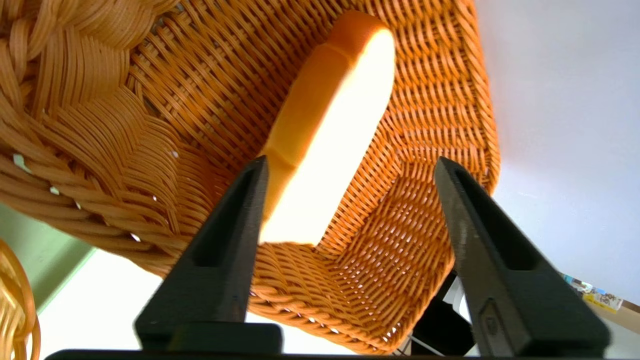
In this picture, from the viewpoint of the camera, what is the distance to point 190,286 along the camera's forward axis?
2.88 inches

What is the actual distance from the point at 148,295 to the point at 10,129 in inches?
6.07

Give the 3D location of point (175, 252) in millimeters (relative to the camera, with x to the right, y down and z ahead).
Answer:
(-48, 23, 107)

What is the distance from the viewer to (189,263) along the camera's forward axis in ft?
0.259

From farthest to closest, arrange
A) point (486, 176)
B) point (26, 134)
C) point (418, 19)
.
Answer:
point (486, 176) > point (418, 19) > point (26, 134)

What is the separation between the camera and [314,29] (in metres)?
0.206

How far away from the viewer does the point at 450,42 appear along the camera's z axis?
202mm

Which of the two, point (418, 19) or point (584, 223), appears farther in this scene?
point (584, 223)

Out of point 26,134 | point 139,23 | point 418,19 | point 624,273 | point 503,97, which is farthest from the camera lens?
point 624,273

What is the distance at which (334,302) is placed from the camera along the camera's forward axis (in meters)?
0.211

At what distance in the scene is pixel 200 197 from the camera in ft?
0.481

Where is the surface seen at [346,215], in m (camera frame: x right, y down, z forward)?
(0.021, 0.029, 0.283)

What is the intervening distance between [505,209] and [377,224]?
15.8cm

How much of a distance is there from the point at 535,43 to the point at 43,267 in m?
0.288

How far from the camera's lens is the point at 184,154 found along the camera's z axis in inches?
6.38

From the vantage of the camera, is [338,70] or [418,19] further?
[418,19]

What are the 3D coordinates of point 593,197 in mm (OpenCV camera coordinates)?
(217, 13, 257)

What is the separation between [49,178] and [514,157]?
12.03 inches

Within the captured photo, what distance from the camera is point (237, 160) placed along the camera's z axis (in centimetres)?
19.9

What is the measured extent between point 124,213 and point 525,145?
27.7cm

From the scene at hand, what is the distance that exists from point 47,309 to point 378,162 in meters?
0.242

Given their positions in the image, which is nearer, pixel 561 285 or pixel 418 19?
pixel 561 285

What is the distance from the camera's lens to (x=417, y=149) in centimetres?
29.5
